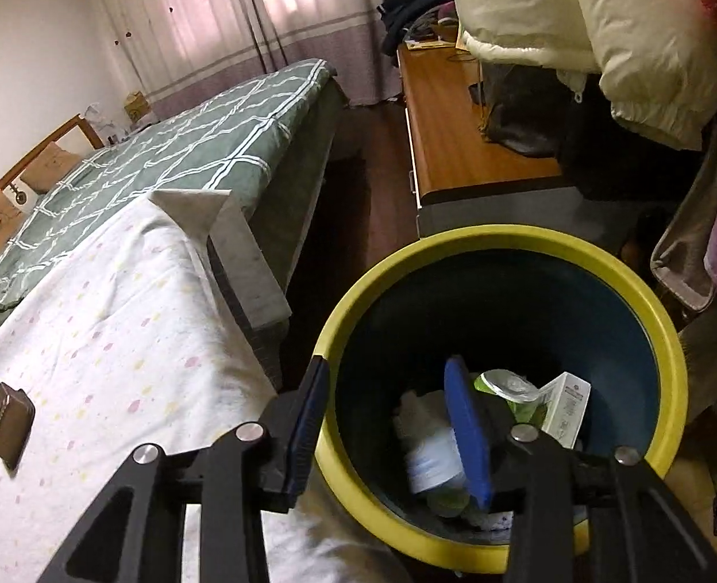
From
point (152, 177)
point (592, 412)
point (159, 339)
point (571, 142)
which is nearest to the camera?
point (159, 339)

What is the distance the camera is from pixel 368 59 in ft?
7.39

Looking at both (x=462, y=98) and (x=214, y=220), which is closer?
(x=214, y=220)

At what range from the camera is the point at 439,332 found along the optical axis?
0.30m

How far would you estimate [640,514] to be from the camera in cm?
4.3

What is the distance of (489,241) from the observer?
0.832ft

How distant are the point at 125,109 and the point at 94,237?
3458mm

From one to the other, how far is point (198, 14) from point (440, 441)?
10.731ft

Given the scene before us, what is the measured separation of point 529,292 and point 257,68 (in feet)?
9.62

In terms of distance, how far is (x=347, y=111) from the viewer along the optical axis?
2.61m

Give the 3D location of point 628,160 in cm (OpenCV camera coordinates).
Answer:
(27.1, -13.2, 26.2)

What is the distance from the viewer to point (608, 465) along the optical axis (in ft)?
0.20

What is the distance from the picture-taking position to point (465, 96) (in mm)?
803

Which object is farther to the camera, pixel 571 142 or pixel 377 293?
pixel 571 142

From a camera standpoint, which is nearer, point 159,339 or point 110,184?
point 159,339

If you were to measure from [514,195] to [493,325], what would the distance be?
12.10 inches

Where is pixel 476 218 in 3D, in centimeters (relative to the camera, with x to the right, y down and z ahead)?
(19.1, -11.9, 54.5)

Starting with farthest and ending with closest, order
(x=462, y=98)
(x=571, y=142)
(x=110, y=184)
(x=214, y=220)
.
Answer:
(x=110, y=184) → (x=462, y=98) → (x=214, y=220) → (x=571, y=142)

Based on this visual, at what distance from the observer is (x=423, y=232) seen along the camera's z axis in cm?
57.8

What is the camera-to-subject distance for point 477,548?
12.1cm

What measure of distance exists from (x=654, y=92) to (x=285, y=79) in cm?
178.9

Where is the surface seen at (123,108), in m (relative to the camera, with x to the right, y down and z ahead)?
(-2.340, -1.730, 2.529)

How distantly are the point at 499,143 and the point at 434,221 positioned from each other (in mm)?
212
